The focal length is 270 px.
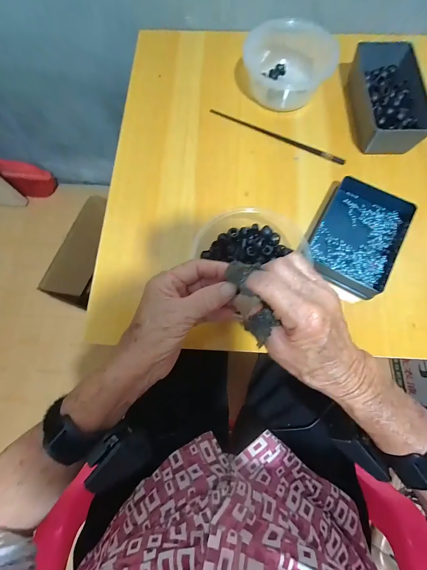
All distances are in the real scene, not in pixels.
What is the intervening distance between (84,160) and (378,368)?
98.6 centimetres

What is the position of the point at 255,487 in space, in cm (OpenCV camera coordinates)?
(4.9, 23.6, 31.4)

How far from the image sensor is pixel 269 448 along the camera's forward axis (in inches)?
13.96

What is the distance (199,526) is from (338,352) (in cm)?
21.6

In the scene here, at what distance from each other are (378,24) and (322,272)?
0.586 meters

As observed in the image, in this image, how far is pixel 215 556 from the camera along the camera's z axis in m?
0.212

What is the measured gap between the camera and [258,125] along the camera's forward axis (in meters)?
0.452

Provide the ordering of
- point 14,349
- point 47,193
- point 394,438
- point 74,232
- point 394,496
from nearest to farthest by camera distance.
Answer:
point 394,438
point 394,496
point 74,232
point 14,349
point 47,193

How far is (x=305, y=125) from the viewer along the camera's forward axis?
450mm

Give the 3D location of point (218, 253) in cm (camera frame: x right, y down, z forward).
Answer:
(0.7, -4.2, 35.3)

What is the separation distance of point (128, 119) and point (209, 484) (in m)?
0.552

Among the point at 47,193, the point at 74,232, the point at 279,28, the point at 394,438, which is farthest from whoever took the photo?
the point at 47,193

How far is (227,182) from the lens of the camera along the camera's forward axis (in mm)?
423

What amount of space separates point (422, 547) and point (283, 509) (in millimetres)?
147

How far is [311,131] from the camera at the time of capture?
0.445 metres

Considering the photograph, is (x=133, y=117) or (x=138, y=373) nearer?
(x=138, y=373)

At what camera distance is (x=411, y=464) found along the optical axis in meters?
0.223

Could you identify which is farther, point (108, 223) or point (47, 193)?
point (47, 193)

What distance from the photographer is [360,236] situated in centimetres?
38.4

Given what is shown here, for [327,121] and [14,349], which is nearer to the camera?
[327,121]

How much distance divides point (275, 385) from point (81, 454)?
0.287m

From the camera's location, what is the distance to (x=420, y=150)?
1.423ft

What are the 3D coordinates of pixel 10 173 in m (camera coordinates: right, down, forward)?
(-0.717, -0.394, 0.952)
